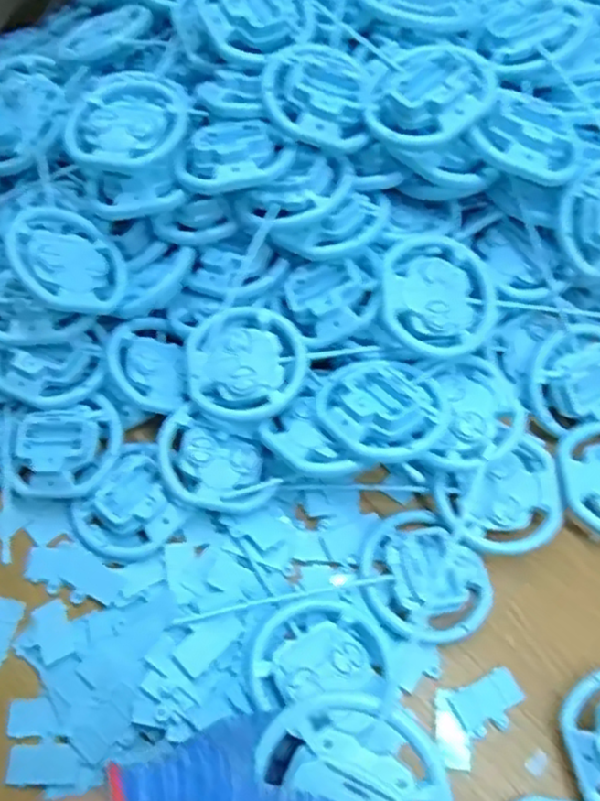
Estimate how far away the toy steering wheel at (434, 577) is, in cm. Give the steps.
Endpoints: (362, 588), (492, 587)
Real size ≈ 10.2 cm
Apparent size = √((492 − 362)² + (588 − 587)²) = 130 px
Focal length ≈ 670 px
Distance = focal length × real size / apparent size = 670 × 10.2 / 130 = 52.6 cm
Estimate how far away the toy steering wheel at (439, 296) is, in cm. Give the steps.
Endpoints: (439, 234), (439, 360)
Real size ≈ 10.4 cm
Apparent size = 360 − 234 = 126 px
Distance = focal length × real size / apparent size = 670 × 10.4 / 126 = 55.3 cm
